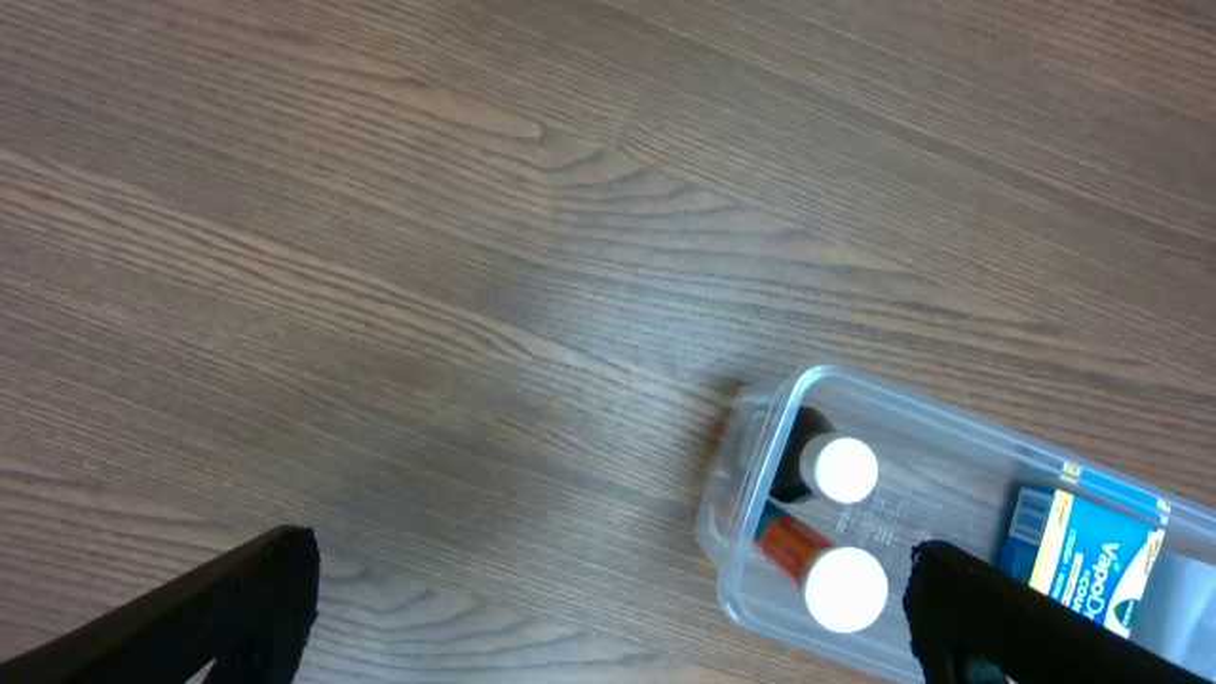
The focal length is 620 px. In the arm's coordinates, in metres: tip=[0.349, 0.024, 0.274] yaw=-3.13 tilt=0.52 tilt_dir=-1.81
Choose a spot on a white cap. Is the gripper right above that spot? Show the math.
White cap: pixel (846, 576)
Where the gripper would land: (542, 421)
Offset right in the image ≈ 0.118 m
Offset up in the image ≈ -0.053 m
Image right, in the arm's axes = (cos(yaw), sin(yaw)) = (cos(-3.13), sin(-3.13)) = (-1.000, -0.012)
Image up, in the arm's axes = (-sin(yaw), cos(yaw)) = (0.012, -1.000)
Move = offset right * image right + offset up * image up = 0.118 * (-1.000, -0.012) + (-0.053) * (0.012, -1.000) = (-0.119, 0.052) m
New position = tip + move = (0.349, 0.024) + (-0.119, 0.052) = (0.230, 0.076) m
Distance to move = sqrt((-0.119)^2 + 0.052^2) = 0.130 m
Lined up (within 0.02 m)? 0.130 >= 0.02, so no
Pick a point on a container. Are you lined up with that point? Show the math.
Container: pixel (956, 462)
Where the gripper would land: (542, 421)
Offset right in the image ≈ 0.273 m
Offset up in the image ≈ -0.029 m
Image right, in the arm's axes = (cos(yaw), sin(yaw)) = (cos(-3.13), sin(-3.13)) = (-1.000, -0.012)
Image up, in the arm's axes = (-sin(yaw), cos(yaw)) = (0.012, -1.000)
Move = offset right * image right + offset up * image up = 0.273 * (-1.000, -0.012) + (-0.029) * (0.012, -1.000) = (-0.273, 0.026) m
New position = tip + move = (0.349, 0.024) + (-0.273, 0.026) = (0.076, 0.050) m
Distance to move = sqrt((-0.273)^2 + 0.026^2) = 0.274 m
Lined up (within 0.02 m)? 0.274 >= 0.02, so no
